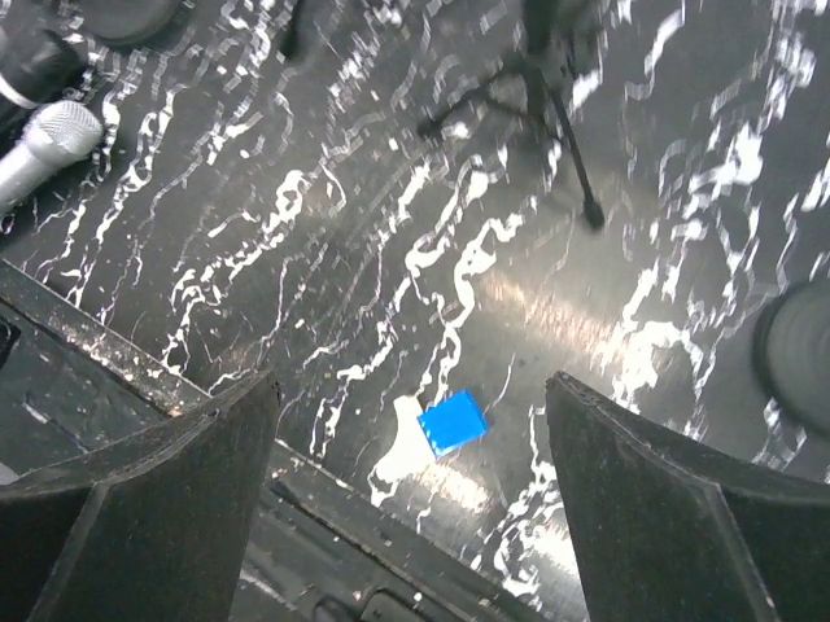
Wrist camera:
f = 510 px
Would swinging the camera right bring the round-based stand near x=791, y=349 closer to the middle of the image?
Yes
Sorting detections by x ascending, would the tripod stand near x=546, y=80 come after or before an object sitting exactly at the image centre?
After
